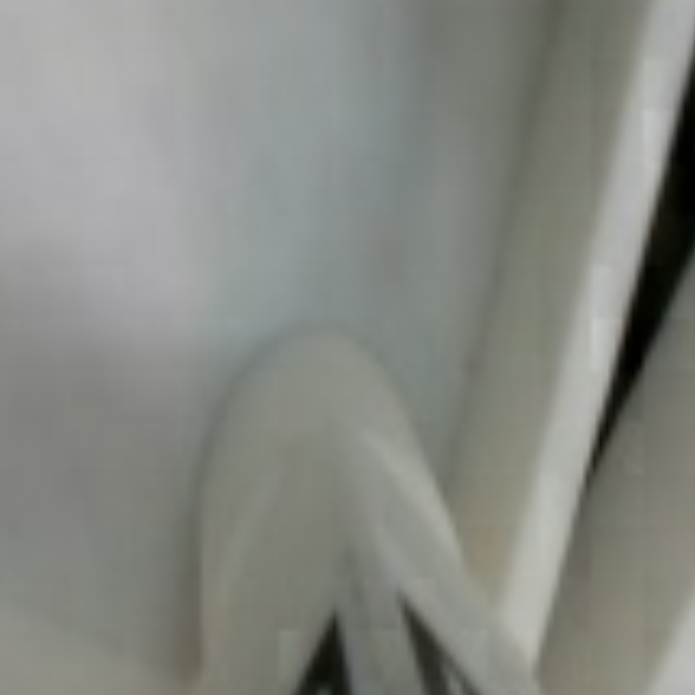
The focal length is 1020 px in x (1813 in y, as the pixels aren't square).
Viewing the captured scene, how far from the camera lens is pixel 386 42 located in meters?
0.142

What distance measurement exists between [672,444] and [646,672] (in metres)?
0.020

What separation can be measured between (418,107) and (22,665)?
70 mm

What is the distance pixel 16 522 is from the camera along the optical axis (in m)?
0.143

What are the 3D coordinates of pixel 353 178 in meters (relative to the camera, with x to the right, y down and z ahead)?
(0.001, -0.013, 0.144)

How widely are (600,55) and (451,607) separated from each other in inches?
2.15

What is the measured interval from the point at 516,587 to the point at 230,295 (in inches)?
1.80

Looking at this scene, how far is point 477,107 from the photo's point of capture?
5.74 inches

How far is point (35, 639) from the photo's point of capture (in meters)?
0.145

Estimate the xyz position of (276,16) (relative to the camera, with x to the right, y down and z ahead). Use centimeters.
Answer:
(-1.0, -2.5, 13.9)

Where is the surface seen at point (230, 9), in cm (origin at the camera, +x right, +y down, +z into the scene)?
(-1.5, -2.5, 13.7)

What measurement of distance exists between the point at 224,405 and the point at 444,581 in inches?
2.12

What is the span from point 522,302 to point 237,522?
4.6 cm

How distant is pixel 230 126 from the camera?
0.140 meters

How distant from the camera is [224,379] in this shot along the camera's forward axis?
14.6 cm

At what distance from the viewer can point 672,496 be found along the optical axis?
145mm

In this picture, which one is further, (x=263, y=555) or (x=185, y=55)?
(x=185, y=55)

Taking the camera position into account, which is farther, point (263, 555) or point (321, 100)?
point (321, 100)

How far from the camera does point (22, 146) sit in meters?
0.135

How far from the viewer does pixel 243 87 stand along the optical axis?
0.458ft

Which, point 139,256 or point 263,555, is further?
point 139,256
